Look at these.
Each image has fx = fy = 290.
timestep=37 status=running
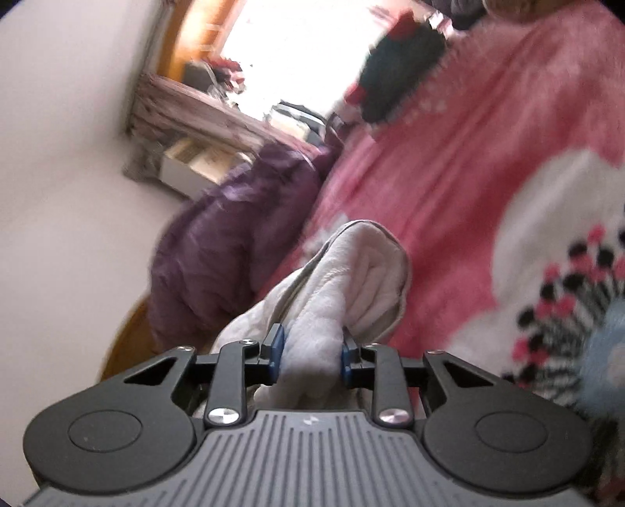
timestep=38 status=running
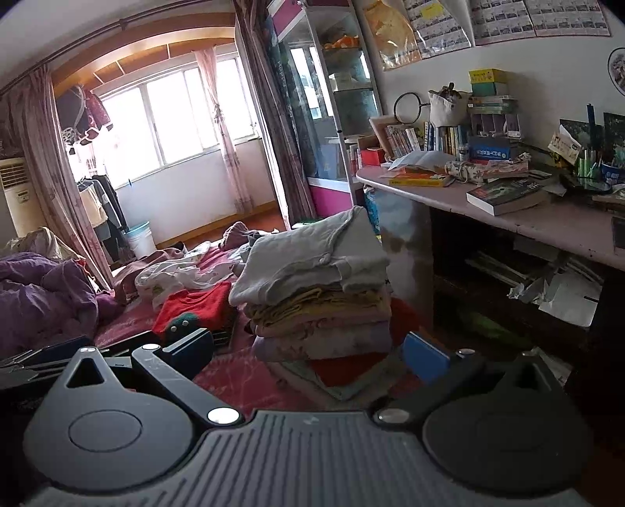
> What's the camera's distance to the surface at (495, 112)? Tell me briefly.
Estimated at 0.865 meters.
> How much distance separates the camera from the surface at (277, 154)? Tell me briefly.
Looks like 2.251 meters.
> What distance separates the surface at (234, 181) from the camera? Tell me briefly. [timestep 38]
The surface at (234, 181) sits about 3.484 meters away.
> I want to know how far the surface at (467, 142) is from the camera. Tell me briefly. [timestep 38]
I'd say 1.036 meters.
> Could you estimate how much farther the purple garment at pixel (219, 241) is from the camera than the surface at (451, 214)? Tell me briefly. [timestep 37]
Estimated 0.744 meters.
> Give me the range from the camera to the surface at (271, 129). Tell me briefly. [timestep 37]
I'd say 2.289 meters.
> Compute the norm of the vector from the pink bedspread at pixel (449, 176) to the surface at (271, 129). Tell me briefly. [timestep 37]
Best guess: 2.380 meters.
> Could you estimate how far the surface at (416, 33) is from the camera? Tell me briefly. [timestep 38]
Close to 1.073 meters.
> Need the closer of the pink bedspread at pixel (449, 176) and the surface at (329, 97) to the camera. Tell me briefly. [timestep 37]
Pretty sure it's the pink bedspread at pixel (449, 176).
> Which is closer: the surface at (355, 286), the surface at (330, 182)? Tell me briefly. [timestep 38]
The surface at (355, 286) is the nearer one.
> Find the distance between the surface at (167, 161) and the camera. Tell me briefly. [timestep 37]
Around 2.113 meters.
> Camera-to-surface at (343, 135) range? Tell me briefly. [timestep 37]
The camera is 0.974 meters from the surface at (343, 135).
